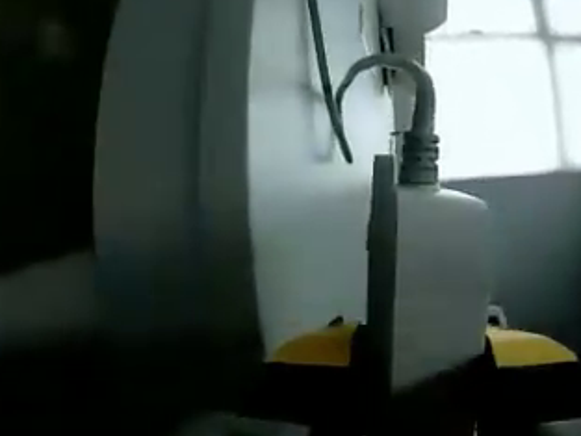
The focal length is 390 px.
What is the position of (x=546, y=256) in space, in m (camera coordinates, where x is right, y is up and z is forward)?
(1.893, -0.368, 2.498)

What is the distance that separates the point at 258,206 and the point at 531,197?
9.682ft

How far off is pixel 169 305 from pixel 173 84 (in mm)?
97

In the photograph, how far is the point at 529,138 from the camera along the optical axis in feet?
8.18

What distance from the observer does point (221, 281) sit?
16.2 centimetres

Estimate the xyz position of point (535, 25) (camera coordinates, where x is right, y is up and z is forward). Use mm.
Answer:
(1908, 1540, 2392)

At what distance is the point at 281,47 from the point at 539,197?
2.94 m

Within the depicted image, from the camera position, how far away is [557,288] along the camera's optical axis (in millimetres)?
2484

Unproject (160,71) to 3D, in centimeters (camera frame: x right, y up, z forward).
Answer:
(-6.4, 6.3, 16.7)

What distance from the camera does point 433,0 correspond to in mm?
1267

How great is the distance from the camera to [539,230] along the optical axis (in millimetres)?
2506

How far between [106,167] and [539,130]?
3067 millimetres

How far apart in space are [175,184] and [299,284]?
0.10 m

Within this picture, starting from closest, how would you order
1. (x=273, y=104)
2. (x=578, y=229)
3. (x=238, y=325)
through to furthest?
(x=238, y=325)
(x=273, y=104)
(x=578, y=229)

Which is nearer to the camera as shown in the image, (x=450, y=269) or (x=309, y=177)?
(x=450, y=269)

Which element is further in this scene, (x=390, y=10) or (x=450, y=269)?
(x=390, y=10)

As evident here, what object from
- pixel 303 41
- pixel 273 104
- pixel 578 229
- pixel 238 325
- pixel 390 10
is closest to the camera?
pixel 238 325

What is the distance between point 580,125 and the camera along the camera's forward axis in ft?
7.67

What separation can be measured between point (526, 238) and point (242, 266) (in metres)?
2.96

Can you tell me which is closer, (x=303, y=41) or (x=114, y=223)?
(x=114, y=223)

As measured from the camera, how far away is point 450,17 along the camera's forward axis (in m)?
2.63

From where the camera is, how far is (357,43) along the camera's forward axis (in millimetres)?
576

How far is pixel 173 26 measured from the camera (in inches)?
6.48
